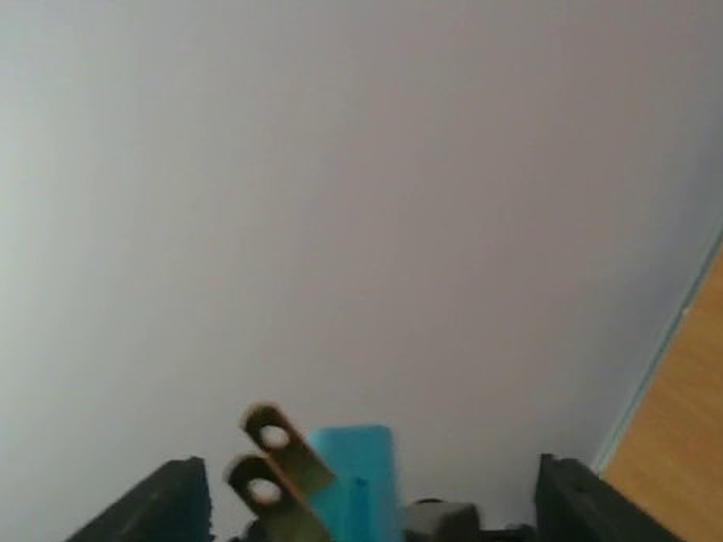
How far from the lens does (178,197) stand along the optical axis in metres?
0.551

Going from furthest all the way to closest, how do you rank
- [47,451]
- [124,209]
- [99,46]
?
[47,451], [124,209], [99,46]

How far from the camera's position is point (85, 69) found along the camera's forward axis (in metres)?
0.521

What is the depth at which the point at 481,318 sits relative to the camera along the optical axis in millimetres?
594

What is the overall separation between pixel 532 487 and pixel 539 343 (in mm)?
160

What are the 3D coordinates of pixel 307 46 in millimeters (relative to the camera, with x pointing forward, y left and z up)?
(524, 46, 191)

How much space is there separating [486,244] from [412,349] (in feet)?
0.402

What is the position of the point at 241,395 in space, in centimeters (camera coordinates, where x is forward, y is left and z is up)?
(59.7, 11.6, -12.0)

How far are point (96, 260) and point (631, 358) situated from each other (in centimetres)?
52.3

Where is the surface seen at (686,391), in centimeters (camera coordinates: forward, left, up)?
(49.3, -26.2, -9.8)

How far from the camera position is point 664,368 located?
527 mm

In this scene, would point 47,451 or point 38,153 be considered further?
point 47,451

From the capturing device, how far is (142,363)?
58.6 centimetres

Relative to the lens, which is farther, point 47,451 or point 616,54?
point 47,451

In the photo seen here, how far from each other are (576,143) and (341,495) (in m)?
0.534

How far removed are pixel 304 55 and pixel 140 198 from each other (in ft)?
0.625

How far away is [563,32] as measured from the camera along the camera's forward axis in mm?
539

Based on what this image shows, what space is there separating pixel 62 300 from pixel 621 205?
52.8 cm

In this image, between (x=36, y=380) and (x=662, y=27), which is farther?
(x=36, y=380)

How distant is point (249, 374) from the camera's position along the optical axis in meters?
0.593

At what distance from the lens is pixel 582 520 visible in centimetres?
7.8

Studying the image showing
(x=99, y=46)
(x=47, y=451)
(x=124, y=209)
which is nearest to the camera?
(x=99, y=46)

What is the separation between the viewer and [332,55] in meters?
0.527
